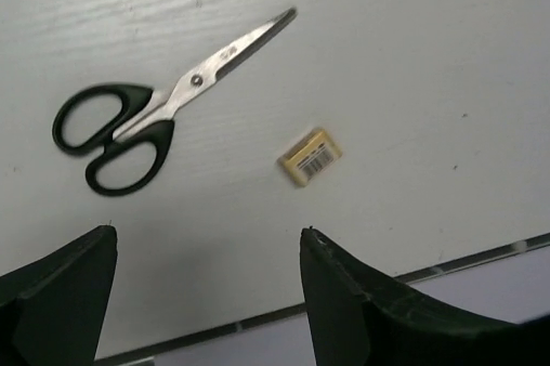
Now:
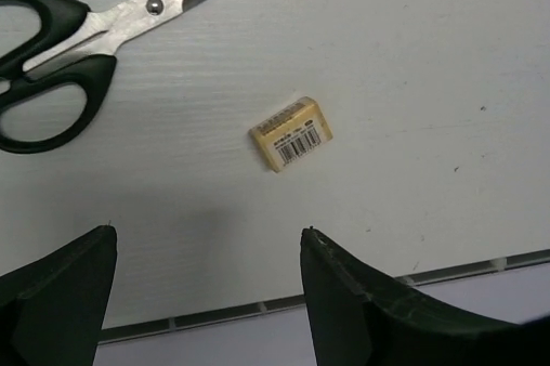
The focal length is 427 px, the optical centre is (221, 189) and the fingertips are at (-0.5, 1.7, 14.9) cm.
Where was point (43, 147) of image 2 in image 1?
[129, 190]
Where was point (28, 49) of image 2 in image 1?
[115, 122]
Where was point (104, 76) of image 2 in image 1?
[167, 134]
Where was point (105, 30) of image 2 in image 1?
[165, 102]
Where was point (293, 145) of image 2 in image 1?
[312, 164]
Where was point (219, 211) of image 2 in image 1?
[257, 225]
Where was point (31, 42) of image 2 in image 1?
[117, 118]
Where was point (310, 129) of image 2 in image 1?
[323, 150]
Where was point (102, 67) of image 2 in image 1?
[165, 128]
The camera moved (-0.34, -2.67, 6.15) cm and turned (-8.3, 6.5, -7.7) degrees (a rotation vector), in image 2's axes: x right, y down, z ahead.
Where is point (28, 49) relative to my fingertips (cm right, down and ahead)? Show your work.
In image 1: (115, 122)
Lens distortion: small
Without the rotation = (115, 122) rotated by (8.3, -6.5, 7.7) degrees = (72, 35)
Disparity in x = 72 - 28 = 44 px
Pixels from centre = 72 - 221 = -149 px
Depth = (focal length * move right - pixels from centre * move ahead) / disparity = (427 * (-0.34) - (-149) * 6.15) / 44 = (-145.18 - (-916.35)) / 44 = 771.17 / 44 = 17.5 cm
Right of the camera = (x - centre x) * depth / focal length = (28 - 221) * 17.5 / 427 = -7.9 cm
Down from the camera = (y - centre y) * depth / focal length = (49 - 189) * 17.5 / 427 = -5.7 cm
Offset = (right, down, depth) - fingertips = (-7.9, -5.7, 17.5) - (-0.5, 1.7, 14.9) = (-7.4, -7.4, 2.6) cm
Between the fingers? no
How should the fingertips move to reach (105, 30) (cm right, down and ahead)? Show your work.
In image 1: (165, 102)
Lens distortion: small
Without the rotation = (165, 102) rotated by (8.3, -6.5, 7.7) degrees = (129, 22)
Disparity in x = 129 - 105 = 24 px
Pixels from centre = 129 - 221 = -92 px
Depth = (focal length * move right - pixels from centre * move ahead) / disparity = (427 * (-0.34) - (-92) * 6.15) / 24 = (-145.18 - (-565.8)) / 24 = 420.62 / 24 = 17.5 cm
Right of the camera = (x - centre x) * depth / focal length = (105 - 221) * 17.5 / 427 = -4.8 cm
Down from the camera = (y - centre y) * depth / focal length = (30 - 189) * 17.5 / 427 = -6.5 cm
Offset = (right, down, depth) - fingertips = (-4.8, -6.5, 17.5) - (-0.5, 1.7, 14.9) = (-4.3, -8.2, 2.6) cm
Between the fingers? no
